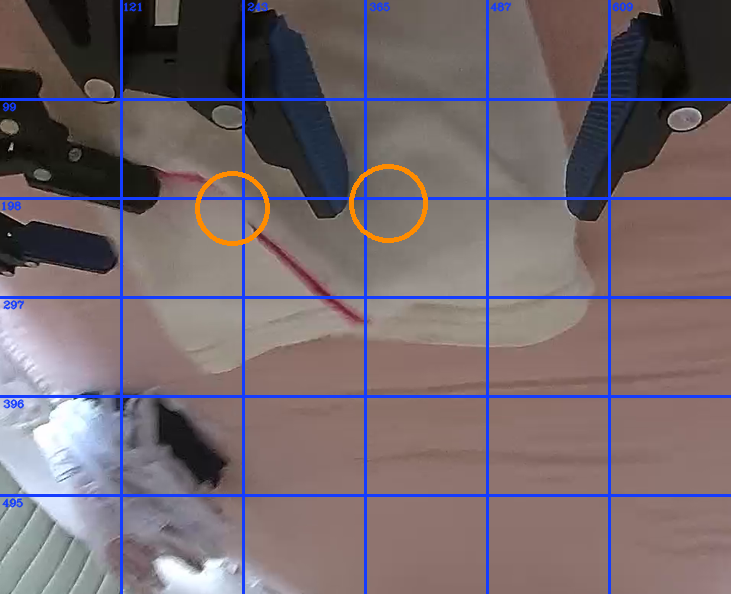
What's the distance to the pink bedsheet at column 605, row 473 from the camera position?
Its depth is about 24.4 cm.
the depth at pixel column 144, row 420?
Pixel column 144, row 420 sits about 39.6 cm away.
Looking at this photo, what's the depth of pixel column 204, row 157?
It's 16.0 cm away.
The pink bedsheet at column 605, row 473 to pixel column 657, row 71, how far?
About 25.3 cm, straight-line.
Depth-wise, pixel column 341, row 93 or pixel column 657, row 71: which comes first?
Going with pixel column 657, row 71.
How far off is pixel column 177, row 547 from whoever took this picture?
Maybe 36.1 cm.
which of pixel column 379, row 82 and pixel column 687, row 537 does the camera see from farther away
Pixel column 687, row 537 lies farther out.
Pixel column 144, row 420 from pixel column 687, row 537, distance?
My estimate is 47.0 cm.
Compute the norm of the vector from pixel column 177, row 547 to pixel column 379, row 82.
That's roughly 40.7 cm.
